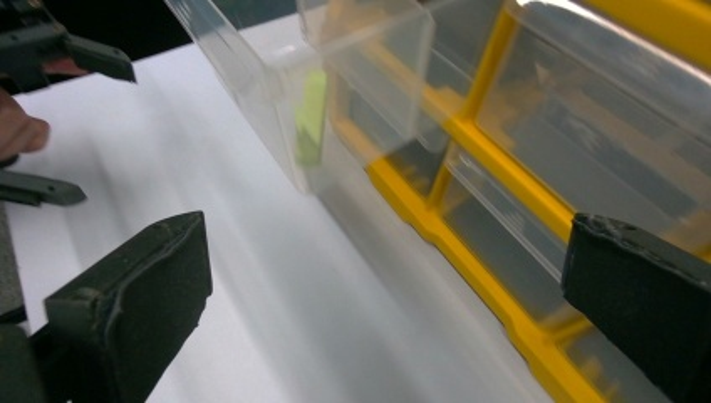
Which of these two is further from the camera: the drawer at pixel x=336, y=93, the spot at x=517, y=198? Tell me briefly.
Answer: Looks like the spot at x=517, y=198.
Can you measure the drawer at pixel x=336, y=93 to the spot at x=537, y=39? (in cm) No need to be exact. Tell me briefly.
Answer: It comes to 9 cm.
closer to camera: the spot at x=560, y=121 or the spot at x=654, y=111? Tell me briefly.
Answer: The nearer one is the spot at x=654, y=111.
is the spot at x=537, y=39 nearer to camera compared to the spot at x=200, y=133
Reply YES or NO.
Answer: YES.
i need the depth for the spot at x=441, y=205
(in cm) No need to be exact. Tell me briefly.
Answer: The camera is 28 cm from the spot at x=441, y=205.
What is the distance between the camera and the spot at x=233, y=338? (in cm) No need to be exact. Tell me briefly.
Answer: That's 25 cm.
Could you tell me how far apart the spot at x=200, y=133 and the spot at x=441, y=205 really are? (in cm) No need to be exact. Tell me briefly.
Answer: I'd say 24 cm.
